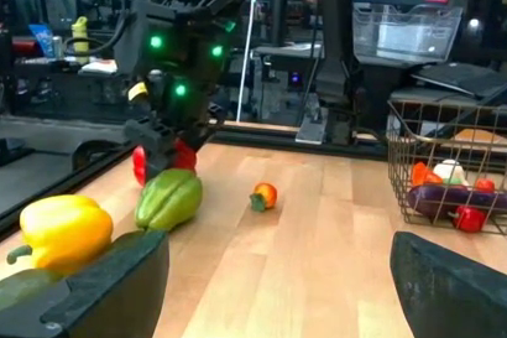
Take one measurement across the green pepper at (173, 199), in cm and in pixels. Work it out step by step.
Physical size ~ 7.0 cm
Endpoints: (141, 196), (200, 202)
Size in the image = sqrt((200 - 141)**2 + (202 - 196)**2) = 59 px
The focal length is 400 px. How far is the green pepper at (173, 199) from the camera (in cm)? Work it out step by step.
Depth = focal length * physical size / size in the image = 400 * 7.0 / 59 = 47.5 cm
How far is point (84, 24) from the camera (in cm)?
234.0
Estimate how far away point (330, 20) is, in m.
0.64
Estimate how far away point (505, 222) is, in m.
0.54
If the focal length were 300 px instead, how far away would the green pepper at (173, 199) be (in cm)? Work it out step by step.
Depth = focal length * physical size / size in the image = 300 * 7.0 / 59 = 35.6 cm
